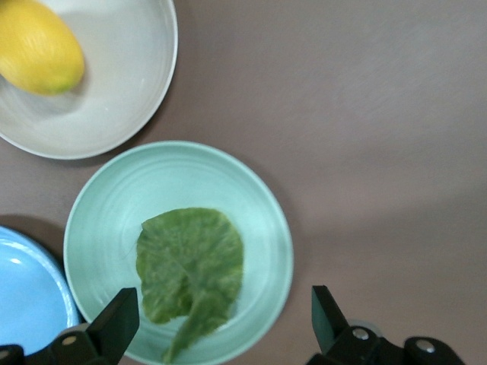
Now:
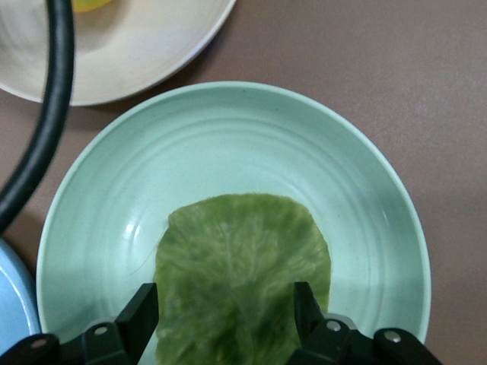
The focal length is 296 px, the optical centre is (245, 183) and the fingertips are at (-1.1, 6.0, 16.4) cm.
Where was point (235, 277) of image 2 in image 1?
[185, 258]
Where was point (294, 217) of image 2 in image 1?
[218, 220]
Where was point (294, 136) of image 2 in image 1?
[216, 169]
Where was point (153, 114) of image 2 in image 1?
[125, 161]
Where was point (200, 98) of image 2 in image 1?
[154, 150]
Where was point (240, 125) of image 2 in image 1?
[181, 163]
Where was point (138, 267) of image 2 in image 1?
[126, 254]
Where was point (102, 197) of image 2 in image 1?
[98, 212]
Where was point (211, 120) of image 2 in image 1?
[163, 160]
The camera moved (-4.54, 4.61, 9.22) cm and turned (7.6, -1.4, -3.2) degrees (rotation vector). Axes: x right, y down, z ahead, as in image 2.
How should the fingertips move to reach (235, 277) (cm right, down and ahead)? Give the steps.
Match in image 1: (185, 258)
Lens distortion: small
With the camera's turn undone = (185, 258) rotated by (-7.6, 1.4, 3.2) degrees = (185, 298)
Disparity in x = 185 - 235 = -50 px
Pixels from centre = 185 - 245 = -60 px
Depth = (focal length * move right - pixels from centre * move ahead) / disparity = (296 * (-4.54) - (-60) * 9.22) / (-50) = (-1343.84 - (-553.2)) / (-50) = -790.64 / (-50) = 15.8 cm
Right of the camera = (x - centre x) * depth / focal length = (235 - 245) * 15.8 / 296 = -0.5 cm
Down from the camera = (y - centre y) * depth / focal length = (277 - 183) * 15.8 / 296 = 5.0 cm
Offset = (right, down, depth) - fingertips = (-0.5, 5.0, 15.8) - (-1.1, 6.0, 16.4) = (0.6, -1.0, -0.6) cm
Would the fingertips close on that exact spot? maybe
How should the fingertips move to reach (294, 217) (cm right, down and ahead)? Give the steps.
Match in image 1: (218, 220)
Lens distortion: small
With the camera's turn undone = (218, 220) rotated by (-7.6, 1.4, 3.2) degrees = (222, 259)
Disparity in x = 222 - 294 = -72 px
Pixels from centre = 222 - 245 = -23 px
Depth = (focal length * move right - pixels from centre * move ahead) / disparity = (296 * (-4.54) - (-23) * 9.22) / (-72) = (-1343.84 - (-212.06)) / (-72) = -1131.78 / (-72) = 15.7 cm
Right of the camera = (x - centre x) * depth / focal length = (294 - 245) * 15.7 / 296 = 2.6 cm
Down from the camera = (y - centre y) * depth / focal length = (217 - 183) * 15.7 / 296 = 1.8 cm
Offset = (right, down, depth) - fingertips = (2.6, 1.8, 15.7) - (-1.1, 6.0, 16.4) = (3.7, -4.2, -0.7) cm
Would the fingertips close on that exact spot? no
